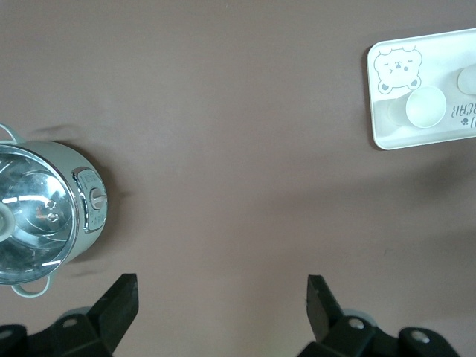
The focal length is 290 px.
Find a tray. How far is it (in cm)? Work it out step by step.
Pixel: (404, 65)
Opposite edges: (418, 37), (433, 143)
Span in pixels = sqrt((433 - 418)**2 + (143 - 37)**2) = 107 px
Physical span ~ 22.2 cm
Depth = focal length * physical span / span in pixels = 290 * 22.2 / 107 = 60.2 cm
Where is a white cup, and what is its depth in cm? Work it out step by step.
Pixel: (420, 108)
Opposite edges: (417, 88), (417, 126)
Span in pixels = 126 - 88 = 38 px
Physical span ~ 7.0 cm
Depth = focal length * physical span / span in pixels = 290 * 7.0 / 38 = 53.4 cm
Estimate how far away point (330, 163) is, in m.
0.623
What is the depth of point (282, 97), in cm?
60.1
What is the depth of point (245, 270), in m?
0.649
